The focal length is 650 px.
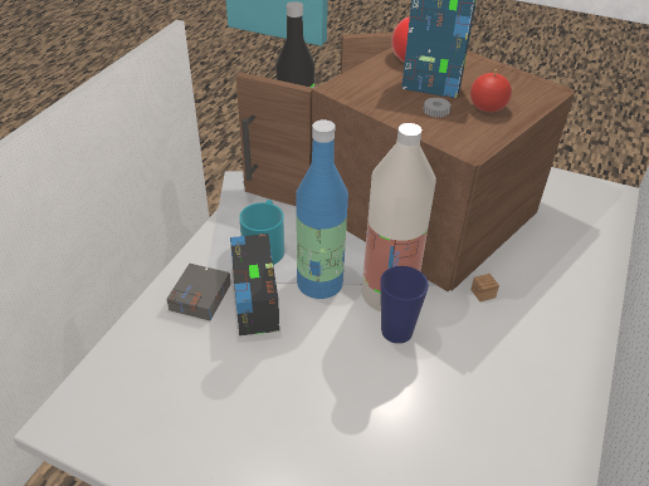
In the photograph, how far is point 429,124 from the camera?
37.96 inches

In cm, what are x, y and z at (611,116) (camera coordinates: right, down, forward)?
(115.5, -51.1, 264.1)

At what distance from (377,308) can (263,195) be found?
34.3cm

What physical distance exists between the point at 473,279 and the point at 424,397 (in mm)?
232

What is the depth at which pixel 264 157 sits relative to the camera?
115.9cm

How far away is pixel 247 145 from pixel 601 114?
6.600ft

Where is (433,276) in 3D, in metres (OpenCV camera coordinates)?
(0.177, 0.055, 1.063)

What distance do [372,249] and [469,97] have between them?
0.296 meters

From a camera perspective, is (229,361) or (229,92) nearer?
(229,361)

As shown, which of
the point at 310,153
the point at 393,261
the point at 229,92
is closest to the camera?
the point at 393,261

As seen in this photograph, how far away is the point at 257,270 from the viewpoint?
977 millimetres

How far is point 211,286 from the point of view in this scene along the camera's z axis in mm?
1016

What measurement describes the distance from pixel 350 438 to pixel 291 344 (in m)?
0.177

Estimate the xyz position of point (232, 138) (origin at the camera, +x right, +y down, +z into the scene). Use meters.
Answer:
(-0.357, -0.403, 2.474)

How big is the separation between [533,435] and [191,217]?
1170mm

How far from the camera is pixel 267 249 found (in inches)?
39.86

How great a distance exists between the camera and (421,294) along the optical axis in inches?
35.73

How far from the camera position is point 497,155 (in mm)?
919

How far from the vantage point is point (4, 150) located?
3.606 ft

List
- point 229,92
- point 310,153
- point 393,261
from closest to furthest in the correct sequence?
point 393,261
point 310,153
point 229,92

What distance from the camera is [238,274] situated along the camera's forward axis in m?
0.970

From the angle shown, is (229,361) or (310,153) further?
(310,153)

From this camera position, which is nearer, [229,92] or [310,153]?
[310,153]
